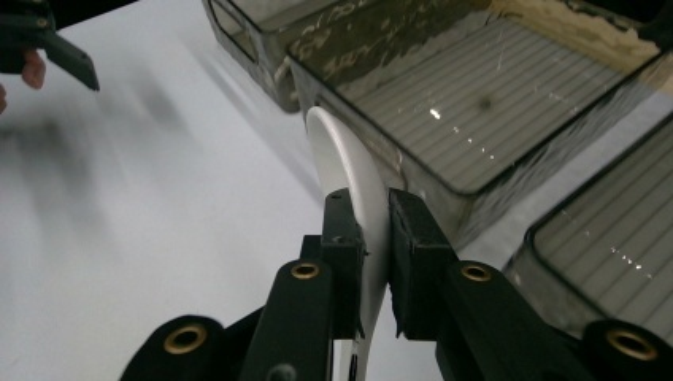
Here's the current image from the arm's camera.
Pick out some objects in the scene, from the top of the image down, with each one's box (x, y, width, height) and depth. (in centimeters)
- clear gray plastic bin: [290, 0, 370, 248], 28.0 cm
- clear gray plastic bin: [505, 114, 168, 230], 20.3 cm

